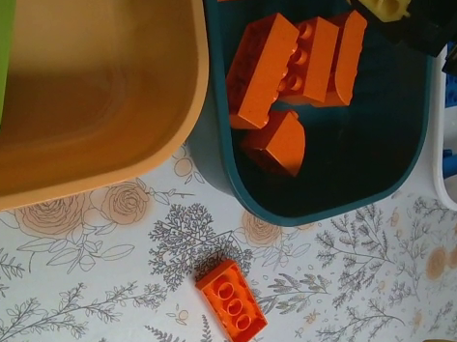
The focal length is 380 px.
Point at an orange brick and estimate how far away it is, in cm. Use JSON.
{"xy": [268, 44], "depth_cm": 21.4}
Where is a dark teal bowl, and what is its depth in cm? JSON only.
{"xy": [364, 144], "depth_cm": 28.0}
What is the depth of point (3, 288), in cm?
20.0
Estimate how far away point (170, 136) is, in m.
0.163
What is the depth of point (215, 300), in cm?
26.4
